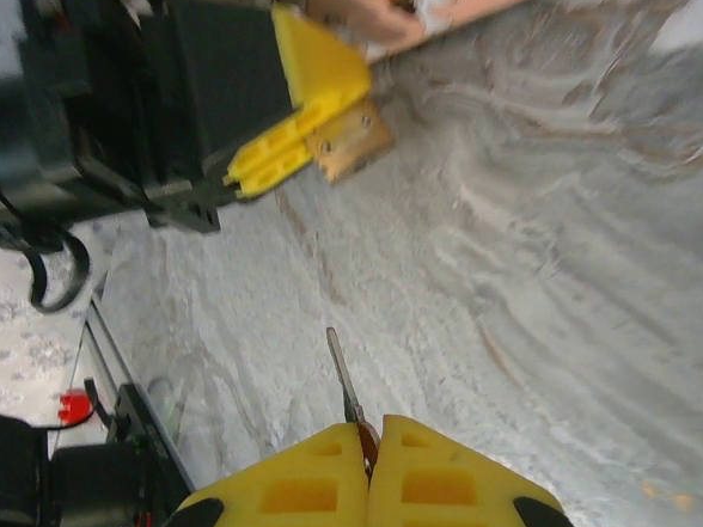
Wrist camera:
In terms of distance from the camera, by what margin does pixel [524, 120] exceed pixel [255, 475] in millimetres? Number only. 94
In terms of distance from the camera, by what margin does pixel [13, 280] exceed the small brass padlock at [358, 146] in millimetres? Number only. 374
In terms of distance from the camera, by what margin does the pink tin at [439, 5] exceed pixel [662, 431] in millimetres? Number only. 51
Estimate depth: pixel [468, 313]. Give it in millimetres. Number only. 170
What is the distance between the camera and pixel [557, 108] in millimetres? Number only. 156
